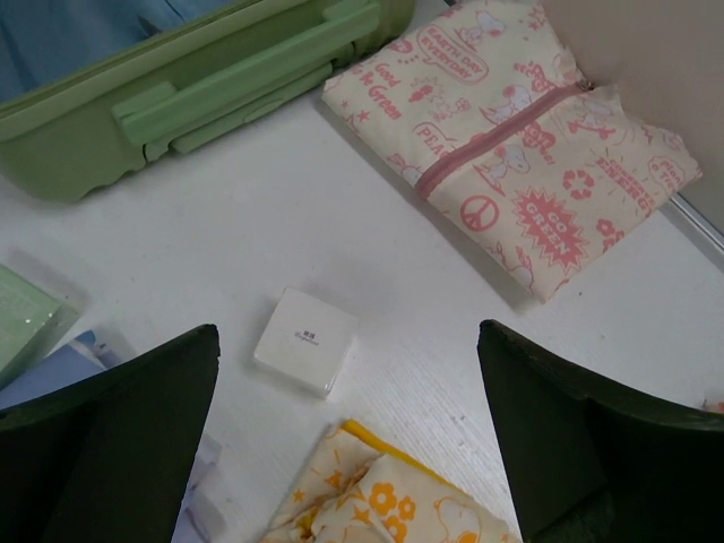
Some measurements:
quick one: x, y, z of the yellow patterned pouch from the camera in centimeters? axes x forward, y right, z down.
(25.8, 1.3, 13.0)
